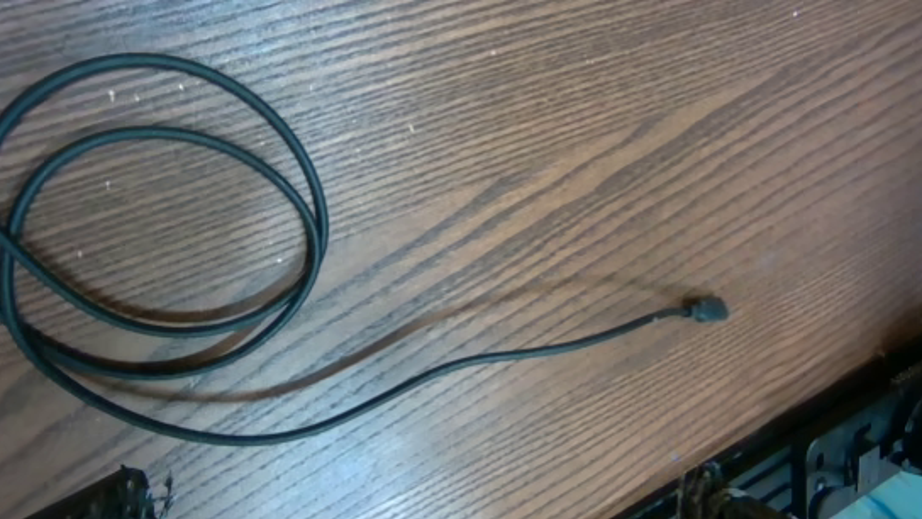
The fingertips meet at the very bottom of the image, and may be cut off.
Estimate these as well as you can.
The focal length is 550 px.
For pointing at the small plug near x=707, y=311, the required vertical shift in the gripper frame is down.
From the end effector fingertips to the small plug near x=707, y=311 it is 23.7 centimeters.
